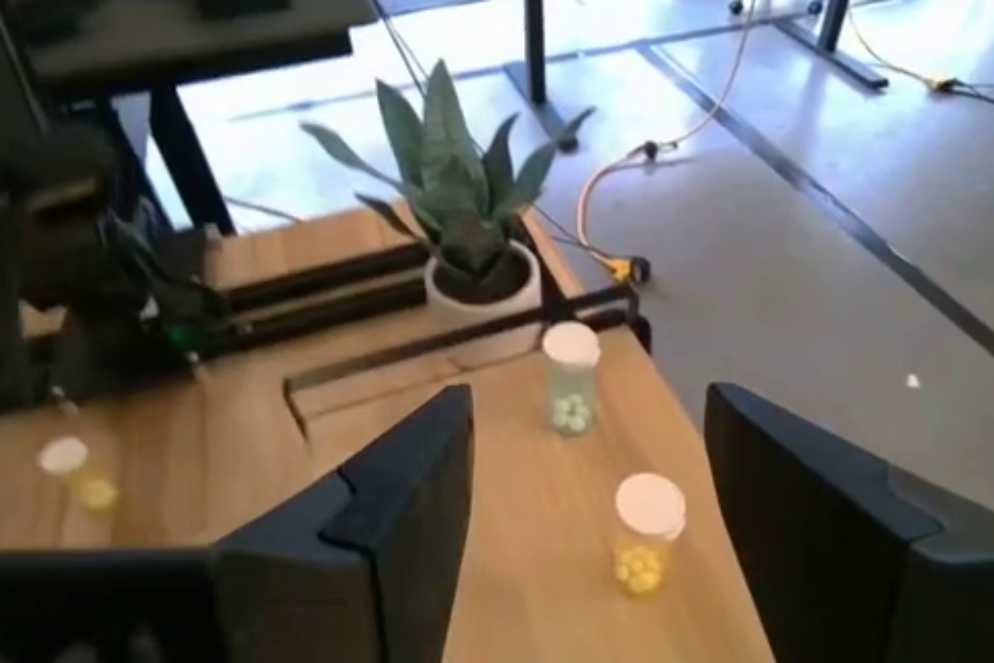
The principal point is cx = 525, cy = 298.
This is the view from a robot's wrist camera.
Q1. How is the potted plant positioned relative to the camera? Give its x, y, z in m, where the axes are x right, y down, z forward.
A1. (-0.054, -0.078, 0.504)

